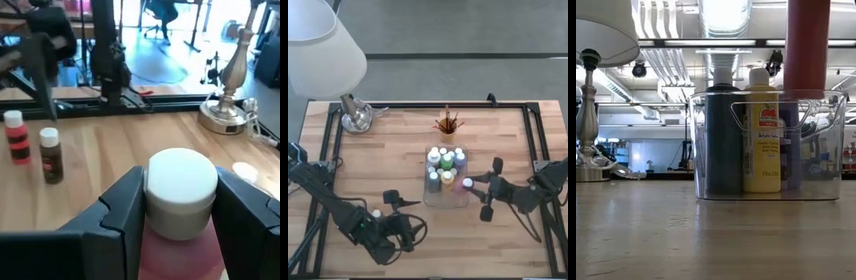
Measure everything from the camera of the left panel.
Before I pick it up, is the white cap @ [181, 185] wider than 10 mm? Yes
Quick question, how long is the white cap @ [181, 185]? About 33 mm
